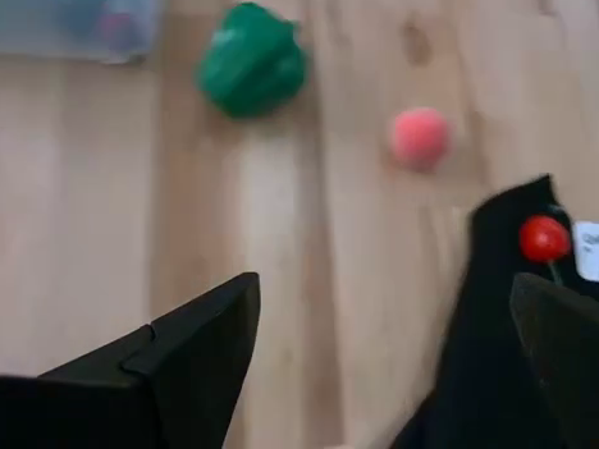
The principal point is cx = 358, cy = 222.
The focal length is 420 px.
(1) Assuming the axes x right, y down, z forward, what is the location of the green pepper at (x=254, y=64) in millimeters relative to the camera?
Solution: (-48, -74, 193)
